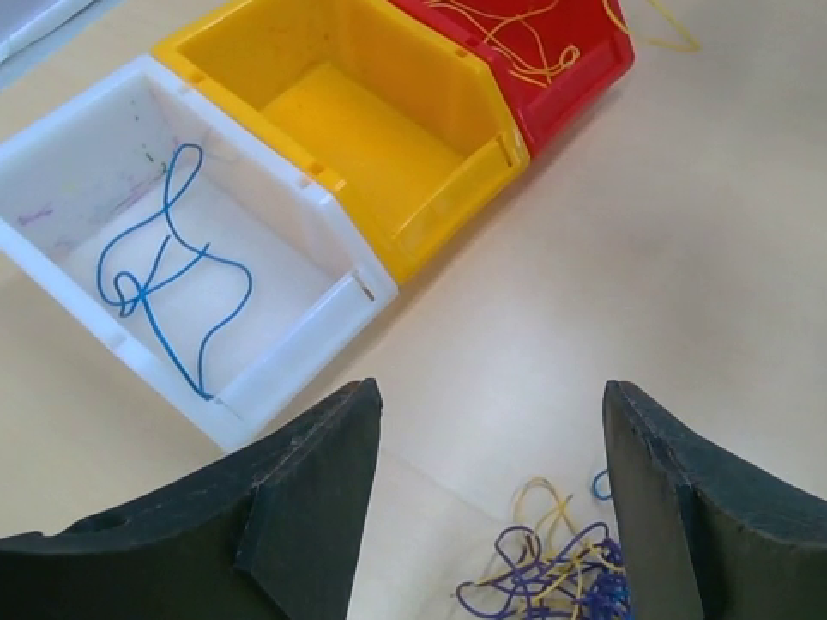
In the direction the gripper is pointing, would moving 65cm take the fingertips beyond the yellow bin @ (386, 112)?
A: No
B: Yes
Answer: B
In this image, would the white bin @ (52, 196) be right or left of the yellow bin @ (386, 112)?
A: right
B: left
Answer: B
